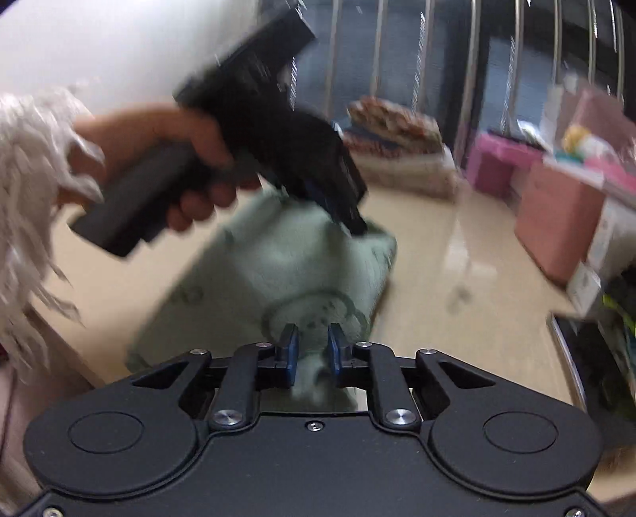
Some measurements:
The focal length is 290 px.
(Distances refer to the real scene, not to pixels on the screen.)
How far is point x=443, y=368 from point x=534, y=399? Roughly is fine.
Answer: Around 3 centimeters, point to point.
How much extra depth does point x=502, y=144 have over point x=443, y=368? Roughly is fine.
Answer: by 38 centimeters
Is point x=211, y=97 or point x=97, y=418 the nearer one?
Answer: Point x=97, y=418 is closer.
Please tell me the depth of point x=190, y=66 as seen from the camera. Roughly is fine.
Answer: 68 centimeters.
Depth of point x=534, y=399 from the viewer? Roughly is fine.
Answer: Estimated at 5 centimeters.
